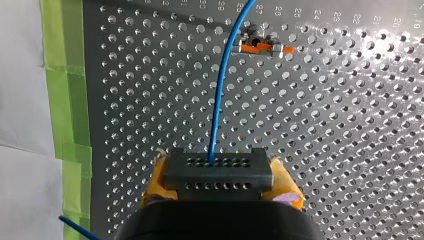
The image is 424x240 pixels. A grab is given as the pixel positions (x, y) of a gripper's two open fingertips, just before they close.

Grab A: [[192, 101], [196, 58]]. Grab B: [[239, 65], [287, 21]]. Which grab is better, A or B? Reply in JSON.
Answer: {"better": "B", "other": "misses"}

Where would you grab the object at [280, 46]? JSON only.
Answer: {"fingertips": [[260, 69], [266, 21]]}

